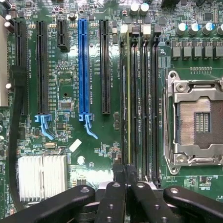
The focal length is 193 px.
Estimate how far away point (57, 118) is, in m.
0.193
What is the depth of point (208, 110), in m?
0.191
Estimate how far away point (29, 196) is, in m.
0.185
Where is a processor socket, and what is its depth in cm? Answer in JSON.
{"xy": [201, 121], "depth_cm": 19.2}
